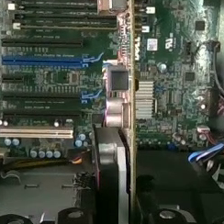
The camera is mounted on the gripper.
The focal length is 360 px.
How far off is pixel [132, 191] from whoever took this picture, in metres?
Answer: It's 0.138 metres away.
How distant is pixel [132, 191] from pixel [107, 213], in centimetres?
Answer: Close to 1.2 centimetres.
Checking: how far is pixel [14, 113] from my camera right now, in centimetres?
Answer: That's 41.0 centimetres.
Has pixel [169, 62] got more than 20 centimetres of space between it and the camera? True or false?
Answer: true
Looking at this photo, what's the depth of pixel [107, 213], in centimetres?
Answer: Its depth is about 13.8 centimetres.
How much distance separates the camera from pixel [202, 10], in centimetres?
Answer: Roughly 39.9 centimetres.
